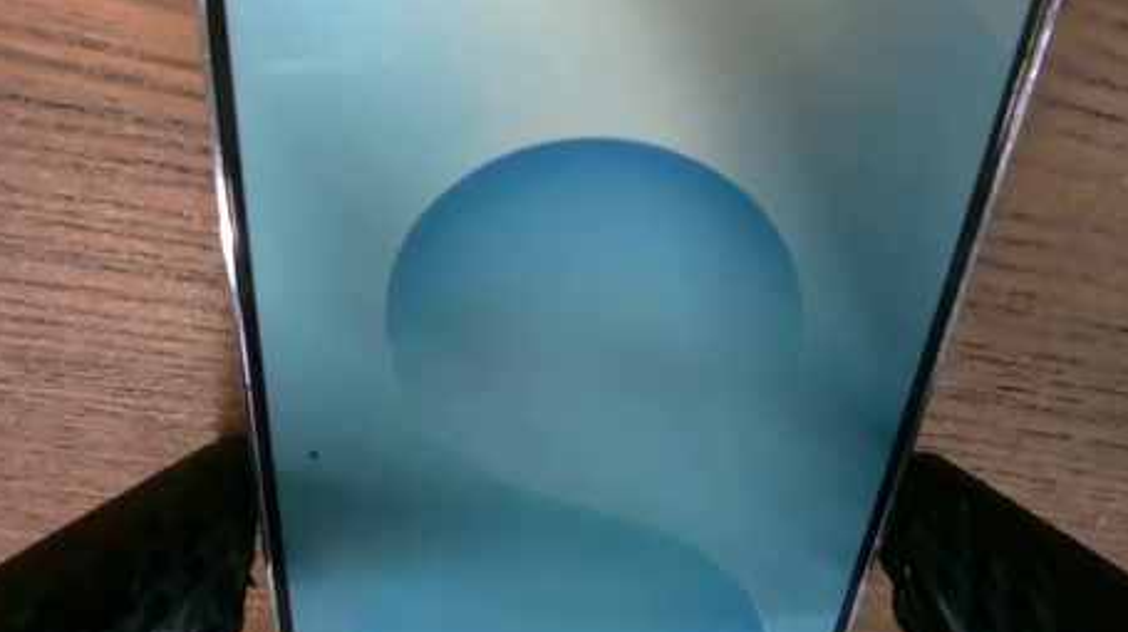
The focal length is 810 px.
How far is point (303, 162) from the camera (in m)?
0.07
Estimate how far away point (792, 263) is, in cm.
7.7
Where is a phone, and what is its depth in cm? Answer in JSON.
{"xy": [625, 45], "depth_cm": 6.8}
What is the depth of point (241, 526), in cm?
9.3
